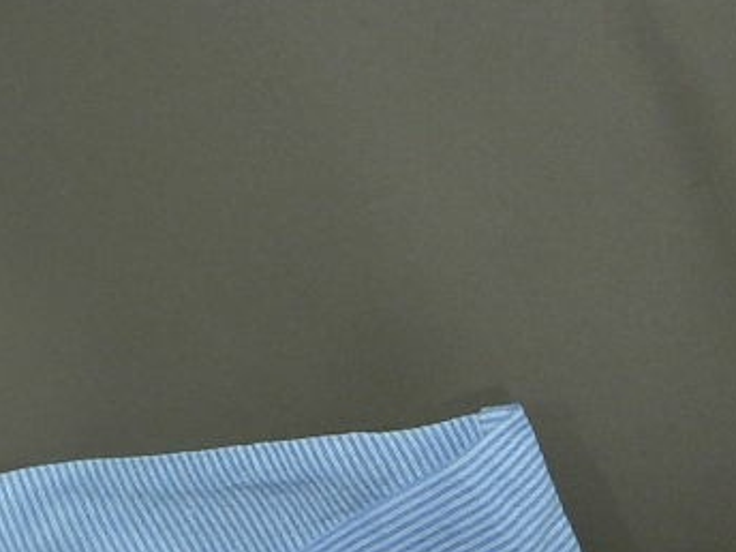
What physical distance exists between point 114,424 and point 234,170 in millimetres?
79

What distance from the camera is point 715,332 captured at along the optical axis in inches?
10.37

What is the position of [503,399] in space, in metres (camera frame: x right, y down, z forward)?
(0.035, 0.032, 0.268)

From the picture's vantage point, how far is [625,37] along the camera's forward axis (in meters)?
0.257

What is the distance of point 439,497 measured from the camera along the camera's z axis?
0.257 m

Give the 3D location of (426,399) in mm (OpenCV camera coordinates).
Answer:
(15, 32, 268)

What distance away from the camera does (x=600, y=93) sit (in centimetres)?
25.9

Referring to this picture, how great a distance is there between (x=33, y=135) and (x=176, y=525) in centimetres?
11.5

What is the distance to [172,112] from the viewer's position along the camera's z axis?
0.266 m

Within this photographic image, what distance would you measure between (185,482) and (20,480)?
4.8 centimetres

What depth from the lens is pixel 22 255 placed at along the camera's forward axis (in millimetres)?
274

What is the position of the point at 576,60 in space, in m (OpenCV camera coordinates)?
(0.054, -0.056, 0.258)

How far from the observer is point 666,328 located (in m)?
0.264

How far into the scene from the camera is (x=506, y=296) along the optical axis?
26.4 cm

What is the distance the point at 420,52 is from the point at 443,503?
0.116 meters

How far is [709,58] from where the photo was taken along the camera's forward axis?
256 millimetres

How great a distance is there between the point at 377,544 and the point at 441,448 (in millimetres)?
30

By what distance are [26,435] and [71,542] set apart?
0.032 m
